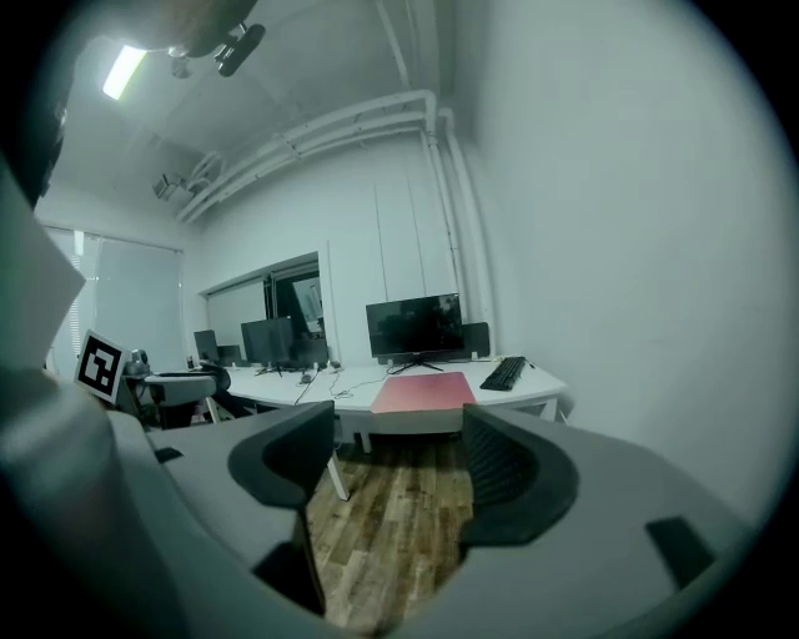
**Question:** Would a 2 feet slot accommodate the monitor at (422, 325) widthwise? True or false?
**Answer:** true

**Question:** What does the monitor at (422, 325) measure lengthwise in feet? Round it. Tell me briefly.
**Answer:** 2 feet.

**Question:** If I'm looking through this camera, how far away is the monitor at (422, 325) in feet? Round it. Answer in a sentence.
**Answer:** I'd say 4 feet.

